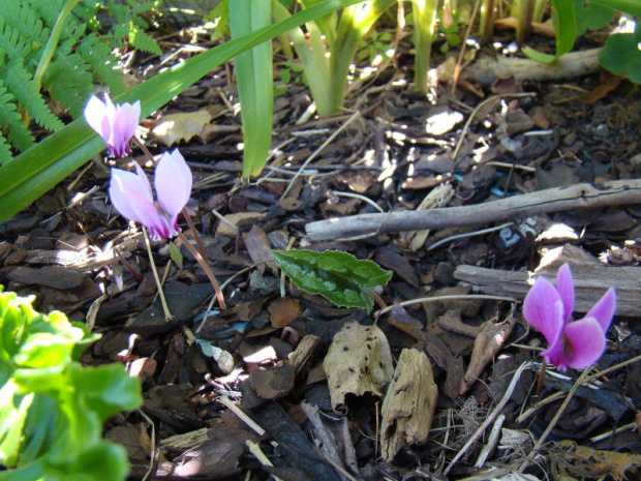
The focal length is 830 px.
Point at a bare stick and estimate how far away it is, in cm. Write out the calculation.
Location: (489, 417)
Endpoints: (446, 474), (529, 362)
Size in pixels = √((529 − 446)² + (474 − 362)²) = 139 px
Actual size ≈ 4.2 cm
Distance from the camera = focal length × actual size ÷ size in pixels = 830 × 4.2 ÷ 139 = 25.1 cm
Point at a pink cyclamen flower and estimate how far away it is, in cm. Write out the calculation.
Location: (561, 325)
Endpoints: (538, 278), (596, 360)
Size in pixels = √((596 − 538)² + (360 − 278)²) = 100 px
Actual size ≈ 2.7 cm
Distance from the camera = focal length × actual size ÷ size in pixels = 830 × 2.7 ÷ 100 = 22.4 cm
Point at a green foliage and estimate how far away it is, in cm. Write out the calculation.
Location: (333, 275)
Endpoints: (274, 258), (384, 284)
Size in pixels = √((384 − 274)² + (284 − 258)²) = 113 px
Actual size ≈ 3.8 cm
Distance from the camera = focal length × actual size ÷ size in pixels = 830 × 3.8 ÷ 113 = 27.9 cm
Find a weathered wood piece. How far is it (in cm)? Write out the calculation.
Location: (580, 272)
Endpoints: (454, 272), (640, 284)
Size in pixels = √((640 − 454)² + (284 − 272)²) = 186 px
Actual size ≈ 6.3 cm
Distance from the camera = focal length × actual size ÷ size in pixels = 830 × 6.3 ÷ 186 = 28.1 cm
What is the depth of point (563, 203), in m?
0.306
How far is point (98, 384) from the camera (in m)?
0.177
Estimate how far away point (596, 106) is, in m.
0.364
